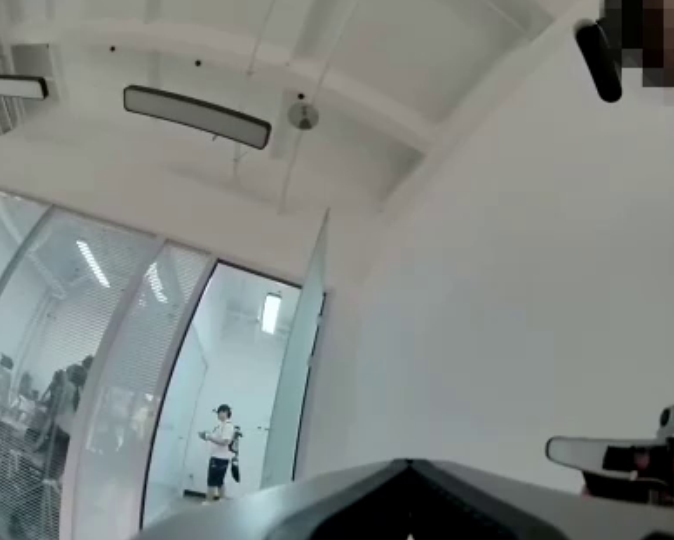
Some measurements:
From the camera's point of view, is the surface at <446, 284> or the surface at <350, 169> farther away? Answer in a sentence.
In this photo, of the surface at <350, 169> and the surface at <446, 284>, the more distant one is the surface at <350, 169>.
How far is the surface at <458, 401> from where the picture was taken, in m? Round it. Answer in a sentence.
The distance from the camera to the surface at <458, 401> is 0.72 m.
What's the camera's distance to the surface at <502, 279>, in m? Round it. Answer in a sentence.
In camera coordinates, the surface at <502, 279> has a depth of 0.77 m.
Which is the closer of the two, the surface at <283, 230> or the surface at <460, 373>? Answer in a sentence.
Looking at the surface at <283, 230> and the surface at <460, 373>, the camera sits closer to the surface at <460, 373>.
